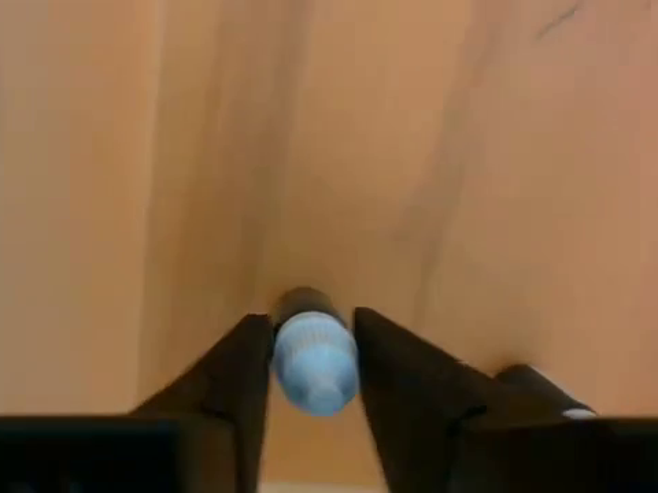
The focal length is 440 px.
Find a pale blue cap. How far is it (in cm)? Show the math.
Position in the image: (317, 359)
Endpoints: (315, 311), (315, 415)
Span in the image = 415 - 311 = 104 px
True span ≈ 2.1 cm
Depth = focal length × true span / span in the image = 440 × 2.1 / 104 = 8.9 cm
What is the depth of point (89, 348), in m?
0.119
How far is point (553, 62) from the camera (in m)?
0.109
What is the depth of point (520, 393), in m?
0.065
